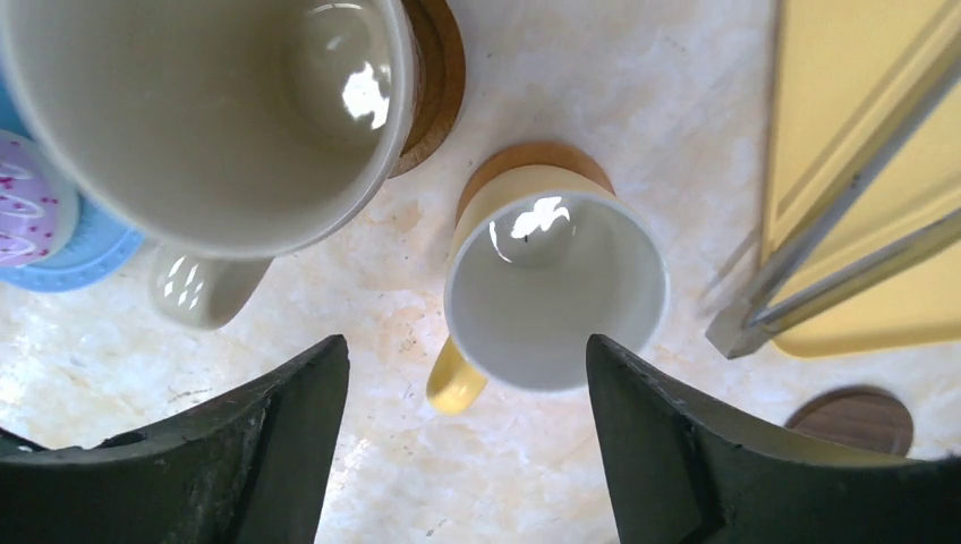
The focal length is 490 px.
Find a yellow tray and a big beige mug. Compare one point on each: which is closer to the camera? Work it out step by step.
Yellow tray: at (859, 45), depth ≈ 24.3 cm
Big beige mug: at (218, 110), depth ≈ 16.9 cm
Depths: 16.9 < 24.3
Closer: big beige mug
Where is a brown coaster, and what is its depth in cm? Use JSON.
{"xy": [442, 74], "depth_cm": 23.8}
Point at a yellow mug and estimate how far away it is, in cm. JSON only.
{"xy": [555, 265], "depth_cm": 27.1}
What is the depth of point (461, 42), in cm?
23.5
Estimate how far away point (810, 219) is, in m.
0.26
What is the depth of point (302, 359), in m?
0.12
